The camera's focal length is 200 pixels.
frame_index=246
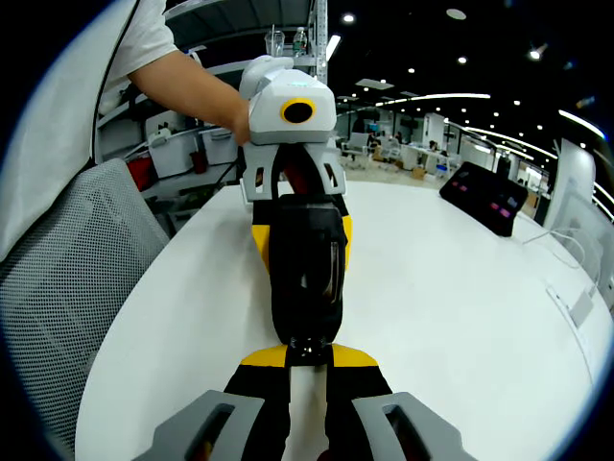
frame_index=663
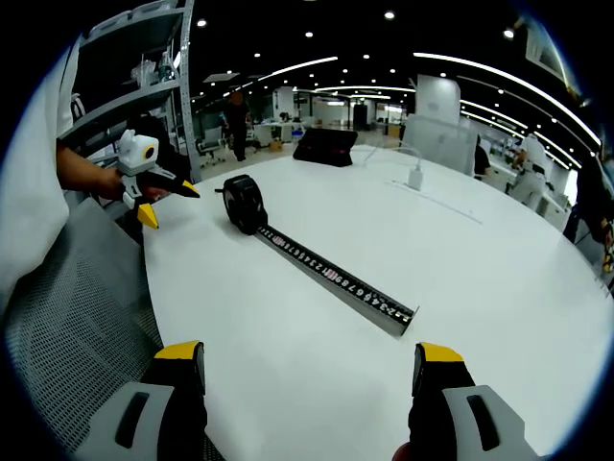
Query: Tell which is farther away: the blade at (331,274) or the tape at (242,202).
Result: That would be the tape.
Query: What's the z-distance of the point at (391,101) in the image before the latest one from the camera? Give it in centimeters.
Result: The camera is 415.4 cm from the point at (391,101) in the image before the latest one.
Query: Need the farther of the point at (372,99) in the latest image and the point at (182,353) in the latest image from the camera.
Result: The point at (372,99) in the latest image is further.
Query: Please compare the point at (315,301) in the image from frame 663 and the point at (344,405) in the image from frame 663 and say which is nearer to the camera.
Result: Pretty sure it's the point at (344,405) in the image from frame 663.
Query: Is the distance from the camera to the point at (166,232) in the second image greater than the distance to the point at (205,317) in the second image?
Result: yes
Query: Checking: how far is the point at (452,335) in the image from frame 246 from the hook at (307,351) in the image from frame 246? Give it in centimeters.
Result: It's about 12.5 cm.
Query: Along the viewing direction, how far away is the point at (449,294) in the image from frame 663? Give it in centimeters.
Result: 18.8 cm, roughly.
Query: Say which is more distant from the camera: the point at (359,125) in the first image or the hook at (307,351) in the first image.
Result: That's the point at (359,125) in the first image.
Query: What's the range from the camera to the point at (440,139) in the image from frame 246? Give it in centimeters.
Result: I'd say 403.8 cm.
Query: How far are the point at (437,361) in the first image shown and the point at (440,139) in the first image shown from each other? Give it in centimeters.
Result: I get 592.9 cm.
